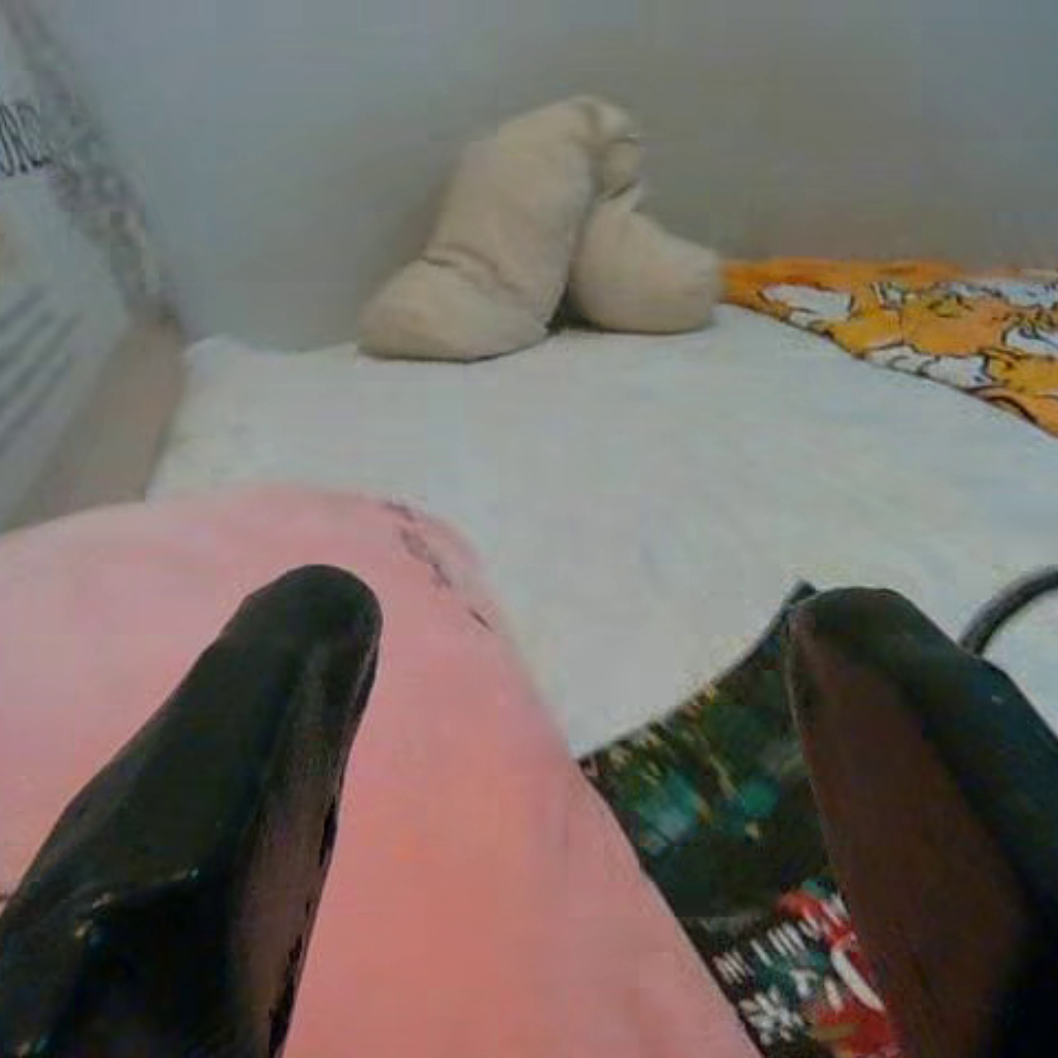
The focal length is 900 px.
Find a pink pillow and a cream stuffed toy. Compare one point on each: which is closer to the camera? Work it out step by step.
Pink pillow: pixel (494, 924), depth ≈ 20.8 cm
Cream stuffed toy: pixel (538, 221), depth ≈ 113.1 cm
Comparison: 20.8 < 113.1
Answer: pink pillow
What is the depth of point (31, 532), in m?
0.38
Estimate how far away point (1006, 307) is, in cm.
119.8
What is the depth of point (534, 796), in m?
0.25
